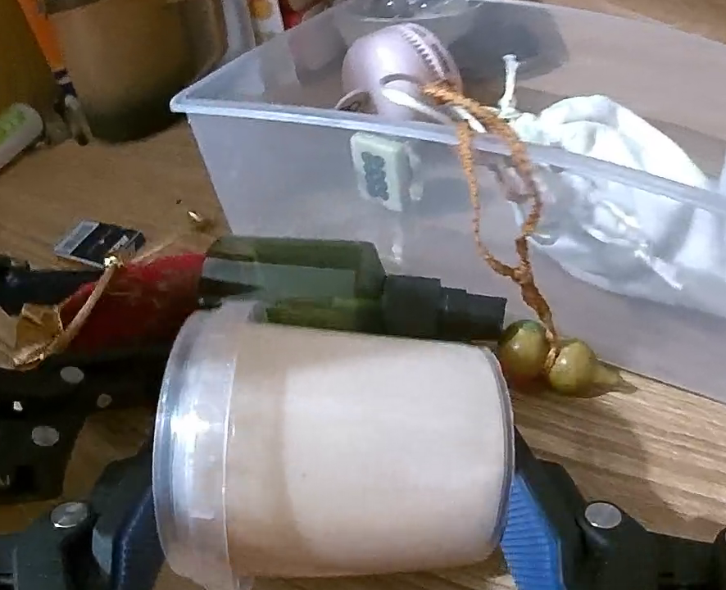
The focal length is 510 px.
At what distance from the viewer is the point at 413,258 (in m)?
0.169

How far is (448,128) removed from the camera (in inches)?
4.97

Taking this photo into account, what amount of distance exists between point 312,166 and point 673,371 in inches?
5.42

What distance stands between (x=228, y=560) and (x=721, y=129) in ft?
0.926

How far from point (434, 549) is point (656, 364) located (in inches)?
4.06

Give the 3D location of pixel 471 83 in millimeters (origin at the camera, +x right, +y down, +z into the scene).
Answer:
(64, -122, 270)

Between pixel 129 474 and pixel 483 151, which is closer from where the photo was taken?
pixel 129 474

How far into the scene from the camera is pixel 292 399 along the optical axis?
0.290 feet

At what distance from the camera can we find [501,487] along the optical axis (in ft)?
0.295

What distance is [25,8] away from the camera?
1.051 feet

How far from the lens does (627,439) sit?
139mm

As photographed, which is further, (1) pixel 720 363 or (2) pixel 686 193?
(1) pixel 720 363

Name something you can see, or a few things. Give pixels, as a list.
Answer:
- cream-filled clear jar (341, 458)

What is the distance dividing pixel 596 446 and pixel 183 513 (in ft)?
0.392

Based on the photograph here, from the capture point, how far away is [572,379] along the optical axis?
14.6cm

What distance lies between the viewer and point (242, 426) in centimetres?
8.3

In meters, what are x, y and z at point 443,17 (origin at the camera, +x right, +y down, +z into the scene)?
(0.046, -0.151, 0.246)

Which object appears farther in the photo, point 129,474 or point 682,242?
point 682,242
